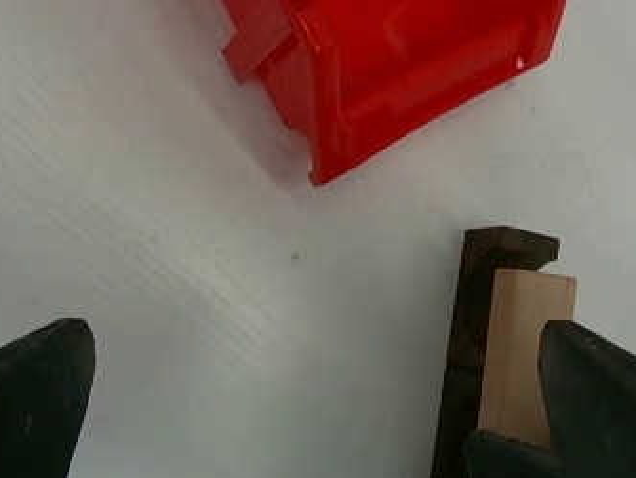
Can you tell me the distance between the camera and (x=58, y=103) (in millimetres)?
270

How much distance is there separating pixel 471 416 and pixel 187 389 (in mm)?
115

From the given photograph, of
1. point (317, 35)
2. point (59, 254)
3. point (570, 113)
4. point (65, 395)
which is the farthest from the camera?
point (570, 113)

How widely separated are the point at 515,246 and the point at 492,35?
8.5cm

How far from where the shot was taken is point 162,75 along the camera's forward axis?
28.4 centimetres

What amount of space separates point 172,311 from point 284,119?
86 mm

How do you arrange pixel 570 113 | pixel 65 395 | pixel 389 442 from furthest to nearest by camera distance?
pixel 570 113 → pixel 389 442 → pixel 65 395

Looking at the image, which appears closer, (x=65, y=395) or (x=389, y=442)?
(x=65, y=395)

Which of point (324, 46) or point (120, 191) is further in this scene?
point (120, 191)

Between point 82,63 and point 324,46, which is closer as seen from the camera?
point 324,46

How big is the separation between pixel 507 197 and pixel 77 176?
184 mm

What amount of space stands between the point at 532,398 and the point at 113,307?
162mm

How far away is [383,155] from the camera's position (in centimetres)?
31.4

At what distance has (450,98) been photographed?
0.962ft

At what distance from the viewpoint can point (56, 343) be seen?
13.6 cm

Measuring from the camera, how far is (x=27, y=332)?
26.1 centimetres

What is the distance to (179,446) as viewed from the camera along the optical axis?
277mm

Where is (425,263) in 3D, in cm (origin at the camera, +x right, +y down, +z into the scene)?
(4.6, 1.1, 31.8)

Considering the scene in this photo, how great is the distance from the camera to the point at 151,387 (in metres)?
0.275

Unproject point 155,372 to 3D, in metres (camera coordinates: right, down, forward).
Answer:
(-0.060, 0.049, 0.276)

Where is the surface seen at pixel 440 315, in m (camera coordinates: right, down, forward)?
(0.053, 0.033, 0.319)

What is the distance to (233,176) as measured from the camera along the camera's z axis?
0.291 meters

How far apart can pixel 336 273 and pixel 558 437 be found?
173mm
